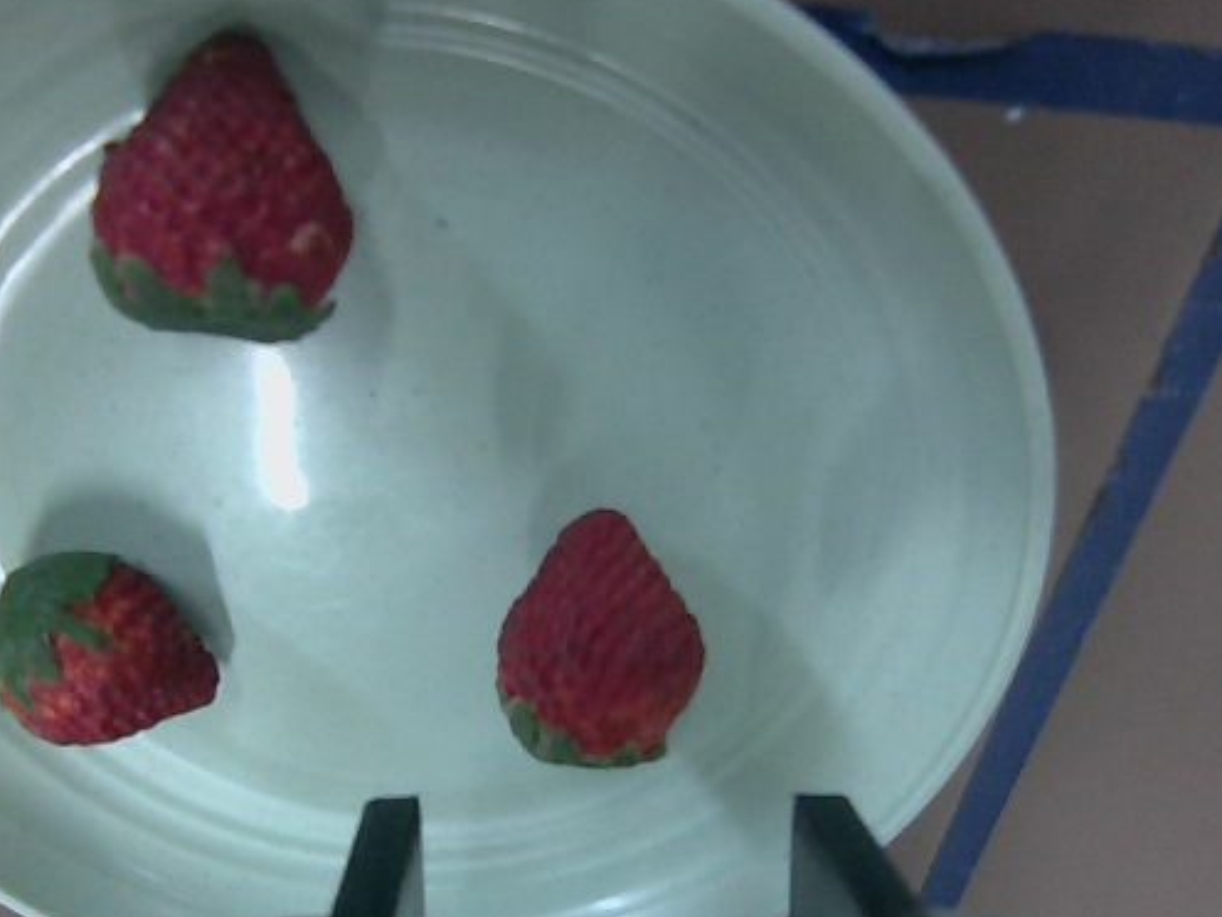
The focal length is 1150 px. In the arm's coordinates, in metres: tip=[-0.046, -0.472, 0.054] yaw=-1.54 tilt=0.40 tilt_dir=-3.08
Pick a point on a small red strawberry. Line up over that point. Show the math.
Small red strawberry: at (597, 647)
Spot straight below the gripper: (600, 722)
Offset right in the image ≈ -0.001 m
Offset up in the image ≈ 0.012 m
Image right, in the arm's axes = (cos(yaw), sin(yaw)) = (cos(-1.54), sin(-1.54)) = (0.031, -1.000)
Image up, in the arm's axes = (-sin(yaw), cos(yaw)) = (1.000, 0.031)
Move = offset right · image right + offset up · image up = -0.001 · (0.031, -1.000) + 0.012 · (1.000, 0.031) = (0.012, 0.001) m
New position = tip + move = (-0.046, -0.472) + (0.012, 0.001) = (-0.034, -0.471) m
Length of the move = √(0.012² + 0.001²) = 0.012 m
Lined up to begin with (within 0.02 m)? 0.012 < 0.02, so yes
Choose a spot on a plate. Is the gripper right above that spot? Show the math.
Plate: at (673, 279)
Spot straight below the gripper: (600, 722)
Offset right in the image ≈ 0.010 m
Offset up in the image ≈ 0.064 m
Image right, in the arm's axes = (cos(yaw), sin(yaw)) = (cos(-1.54), sin(-1.54)) = (0.031, -1.000)
Image up, in the arm's axes = (-sin(yaw), cos(yaw)) = (1.000, 0.031)
Move = offset right · image right + offset up · image up = 0.010 · (0.031, -1.000) + 0.064 · (1.000, 0.031) = (0.064, -0.008) m
New position = tip + move = (-0.046, -0.472) + (0.064, -0.008) = (0.018, -0.480) m
Length of the move = √(0.064² + (-0.008)²) = 0.064 m
Lined up (within 0.02 m)? 0.064 ≥ 0.02, so no
